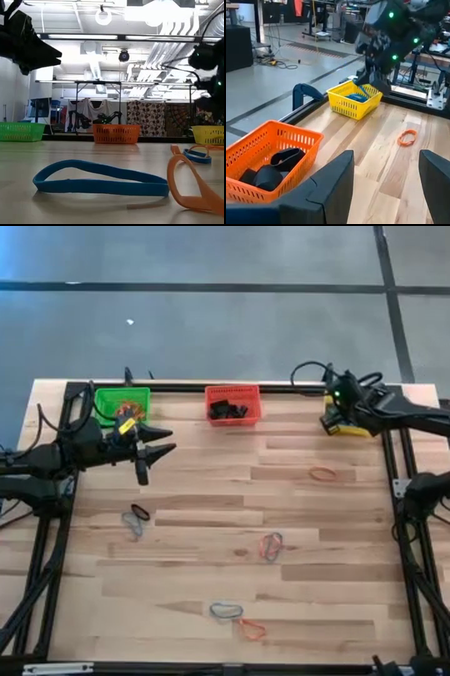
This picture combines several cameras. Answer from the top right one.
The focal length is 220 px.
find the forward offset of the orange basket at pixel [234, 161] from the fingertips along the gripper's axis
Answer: 7.5 inches.
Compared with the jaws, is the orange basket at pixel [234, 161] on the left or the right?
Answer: Left.
